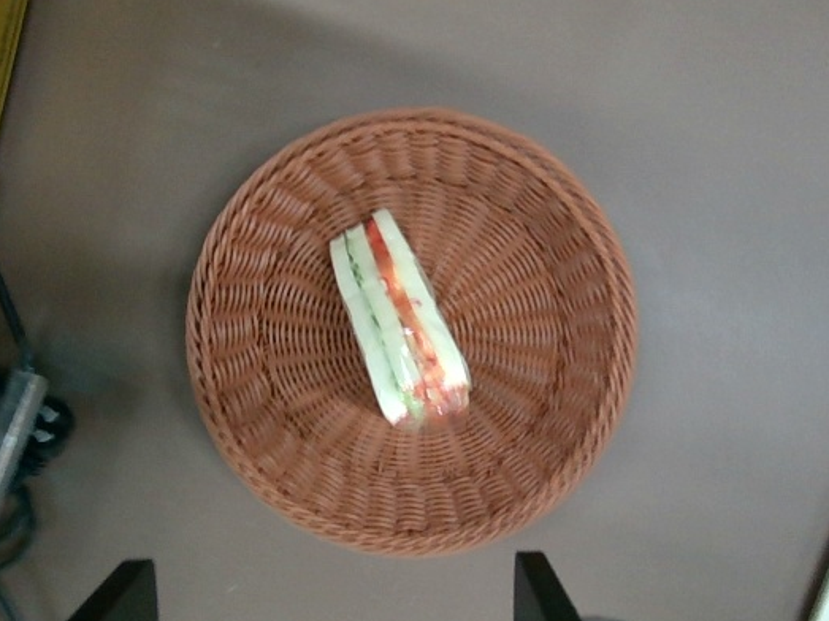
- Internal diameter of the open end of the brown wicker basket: 0.28 metres
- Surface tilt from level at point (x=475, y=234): 6°
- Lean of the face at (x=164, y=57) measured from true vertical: 90°
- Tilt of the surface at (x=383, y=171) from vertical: 33°
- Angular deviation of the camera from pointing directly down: 4°
